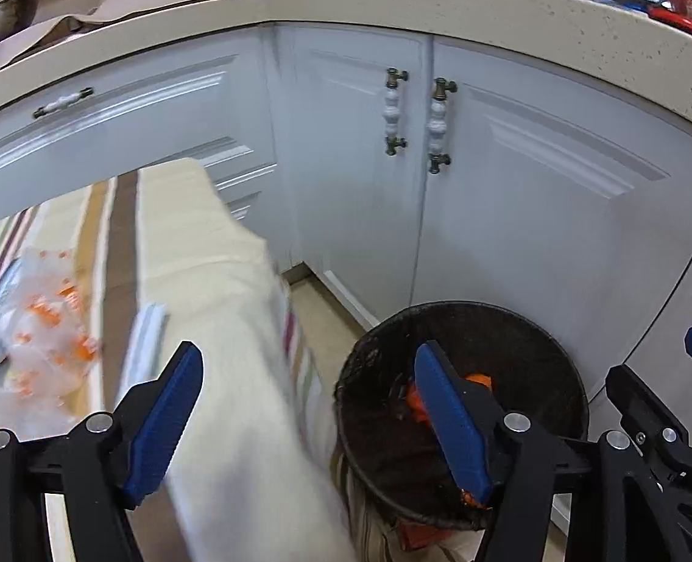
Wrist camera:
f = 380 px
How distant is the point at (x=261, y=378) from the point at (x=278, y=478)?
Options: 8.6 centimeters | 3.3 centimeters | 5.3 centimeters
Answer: 5.3 centimeters
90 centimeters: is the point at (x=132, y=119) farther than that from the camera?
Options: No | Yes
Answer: No
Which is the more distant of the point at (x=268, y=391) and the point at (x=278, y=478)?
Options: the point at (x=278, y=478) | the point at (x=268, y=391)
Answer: the point at (x=268, y=391)
